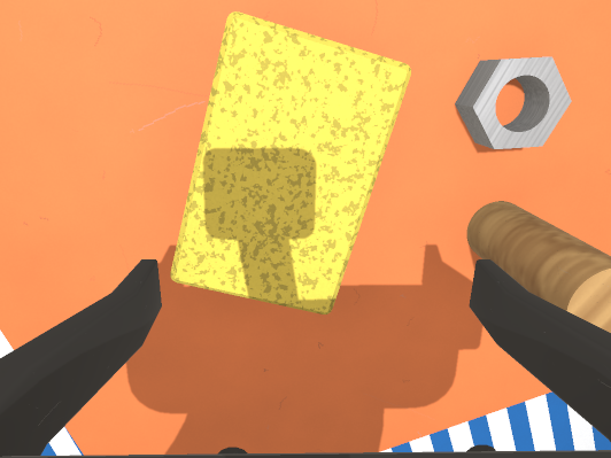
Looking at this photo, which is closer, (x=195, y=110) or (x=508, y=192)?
(x=195, y=110)

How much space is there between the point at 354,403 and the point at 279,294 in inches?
3.58

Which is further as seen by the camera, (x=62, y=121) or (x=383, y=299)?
(x=383, y=299)

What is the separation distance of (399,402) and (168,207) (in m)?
0.14

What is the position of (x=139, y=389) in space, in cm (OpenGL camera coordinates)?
(-7.7, -7.4, -21.1)

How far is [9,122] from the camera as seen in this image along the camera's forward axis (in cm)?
16.8

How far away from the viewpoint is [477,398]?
0.751ft

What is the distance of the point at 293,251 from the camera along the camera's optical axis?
0.524ft

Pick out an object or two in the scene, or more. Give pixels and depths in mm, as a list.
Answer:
- cylinder (563, 269): 140 mm
- nut (534, 109): 174 mm
- sponge (285, 164): 149 mm

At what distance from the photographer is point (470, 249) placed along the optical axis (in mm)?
202

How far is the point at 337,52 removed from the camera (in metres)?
0.14

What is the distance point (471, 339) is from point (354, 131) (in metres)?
0.12

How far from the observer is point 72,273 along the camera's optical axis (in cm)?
19.0

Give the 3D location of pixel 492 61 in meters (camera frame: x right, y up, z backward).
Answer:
(0.068, 0.061, -0.165)

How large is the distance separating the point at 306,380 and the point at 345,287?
5.1 cm

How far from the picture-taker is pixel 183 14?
0.16 metres

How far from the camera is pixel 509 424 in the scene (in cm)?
23.7
